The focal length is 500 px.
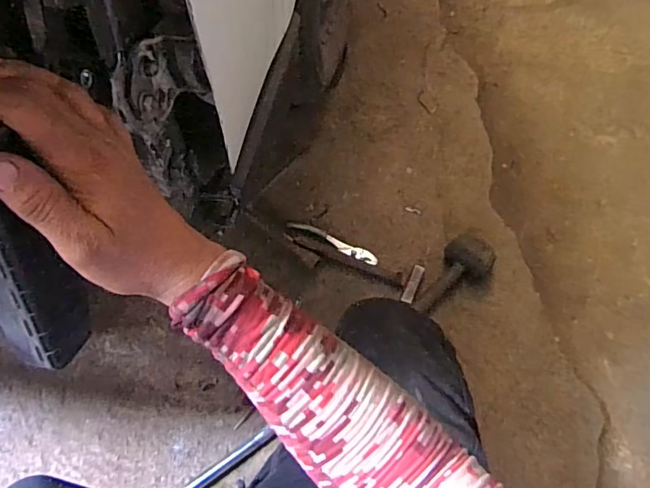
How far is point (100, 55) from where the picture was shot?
0.339 m

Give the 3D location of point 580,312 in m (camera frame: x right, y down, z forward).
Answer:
(0.495, 0.133, 0.968)

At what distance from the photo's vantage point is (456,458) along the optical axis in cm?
32.2

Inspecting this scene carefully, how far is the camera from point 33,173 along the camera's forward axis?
0.799ft

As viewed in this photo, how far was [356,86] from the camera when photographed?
122.4 cm

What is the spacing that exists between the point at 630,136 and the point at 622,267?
351 mm

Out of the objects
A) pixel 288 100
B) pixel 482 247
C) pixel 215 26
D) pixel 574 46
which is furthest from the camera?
pixel 574 46

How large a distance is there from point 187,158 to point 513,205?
0.767 meters

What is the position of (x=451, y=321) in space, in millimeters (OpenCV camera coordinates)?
(242, 147, 949)

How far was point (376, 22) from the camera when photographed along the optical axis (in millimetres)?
1329

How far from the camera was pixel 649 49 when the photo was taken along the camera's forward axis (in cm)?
130.5

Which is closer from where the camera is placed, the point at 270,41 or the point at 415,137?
the point at 270,41

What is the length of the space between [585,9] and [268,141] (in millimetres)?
1002

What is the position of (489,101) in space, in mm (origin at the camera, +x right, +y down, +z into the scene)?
(402, -346, 1216)

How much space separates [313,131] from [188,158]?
617mm

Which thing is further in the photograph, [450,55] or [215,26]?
[450,55]

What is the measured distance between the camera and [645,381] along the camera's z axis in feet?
2.965

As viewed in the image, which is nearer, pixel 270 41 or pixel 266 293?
pixel 266 293

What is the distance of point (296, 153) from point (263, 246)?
244 mm

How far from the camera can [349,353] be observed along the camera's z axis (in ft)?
1.108

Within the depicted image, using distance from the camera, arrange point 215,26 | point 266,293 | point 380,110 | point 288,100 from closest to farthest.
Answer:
point 266,293
point 215,26
point 288,100
point 380,110

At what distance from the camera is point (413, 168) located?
1102 millimetres

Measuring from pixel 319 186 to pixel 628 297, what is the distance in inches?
26.01
